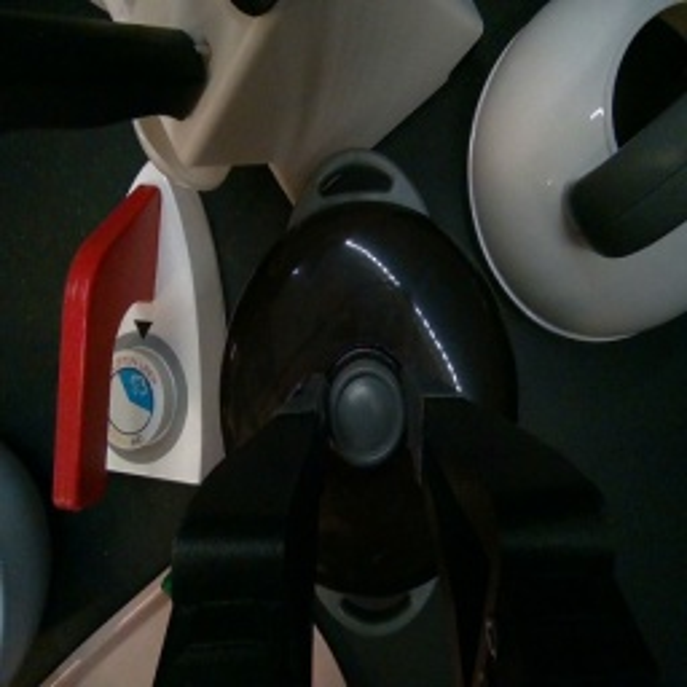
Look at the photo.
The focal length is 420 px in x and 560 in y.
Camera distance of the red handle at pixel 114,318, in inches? 6.6 inches.
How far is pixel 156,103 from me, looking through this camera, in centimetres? 10.0 centimetres.
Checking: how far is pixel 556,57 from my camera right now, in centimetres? 15.8 centimetres.
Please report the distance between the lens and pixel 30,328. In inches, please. 8.9 inches.
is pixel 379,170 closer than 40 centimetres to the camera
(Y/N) Y.
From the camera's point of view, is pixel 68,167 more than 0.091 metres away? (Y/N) Y.
